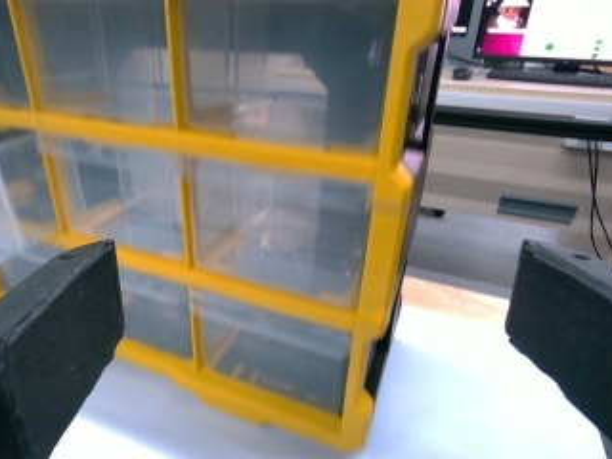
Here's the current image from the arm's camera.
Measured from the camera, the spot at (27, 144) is 28 centimeters away.
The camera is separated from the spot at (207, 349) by 31 centimeters.
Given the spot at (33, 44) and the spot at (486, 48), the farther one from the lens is the spot at (486, 48).
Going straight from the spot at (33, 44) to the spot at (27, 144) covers 7 centimeters.
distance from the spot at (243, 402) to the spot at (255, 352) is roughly 4 centimeters
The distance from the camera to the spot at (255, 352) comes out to 30 centimeters.
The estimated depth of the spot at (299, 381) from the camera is 30 centimeters.
